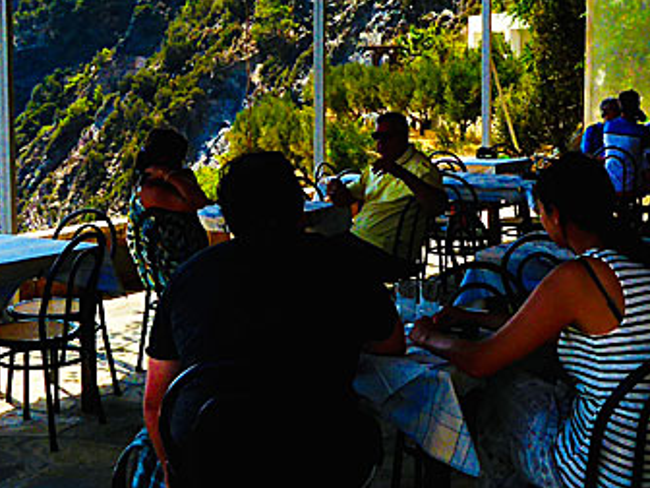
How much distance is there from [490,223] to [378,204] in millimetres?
3135

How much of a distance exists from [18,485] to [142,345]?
5.88 feet

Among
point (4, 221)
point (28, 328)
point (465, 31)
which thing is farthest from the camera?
point (465, 31)

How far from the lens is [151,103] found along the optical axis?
38797mm

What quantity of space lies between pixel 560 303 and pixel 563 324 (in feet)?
0.18

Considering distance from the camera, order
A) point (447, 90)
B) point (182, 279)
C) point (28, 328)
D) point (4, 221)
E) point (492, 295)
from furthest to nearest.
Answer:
point (447, 90), point (4, 221), point (28, 328), point (492, 295), point (182, 279)

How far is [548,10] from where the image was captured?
55.0ft

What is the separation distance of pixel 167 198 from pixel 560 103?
1300 cm

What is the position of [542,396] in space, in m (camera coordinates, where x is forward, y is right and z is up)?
(2.85, 0.57, -0.40)

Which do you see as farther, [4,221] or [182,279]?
[4,221]

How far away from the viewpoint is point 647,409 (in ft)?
8.29

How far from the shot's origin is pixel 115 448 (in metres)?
4.37

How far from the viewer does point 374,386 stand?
105 inches

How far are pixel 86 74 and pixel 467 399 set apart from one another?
44106 mm

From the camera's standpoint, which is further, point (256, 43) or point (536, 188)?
point (256, 43)

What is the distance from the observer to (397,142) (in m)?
5.57

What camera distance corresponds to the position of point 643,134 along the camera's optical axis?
331 inches

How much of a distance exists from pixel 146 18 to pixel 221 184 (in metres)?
45.1

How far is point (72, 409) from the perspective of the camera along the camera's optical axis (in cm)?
495

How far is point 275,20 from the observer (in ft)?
124

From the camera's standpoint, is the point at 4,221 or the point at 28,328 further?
the point at 4,221

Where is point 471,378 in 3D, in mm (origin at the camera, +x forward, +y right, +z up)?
(2684, 364, -336)

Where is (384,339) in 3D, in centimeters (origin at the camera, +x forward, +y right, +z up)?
(259, 14, -23)
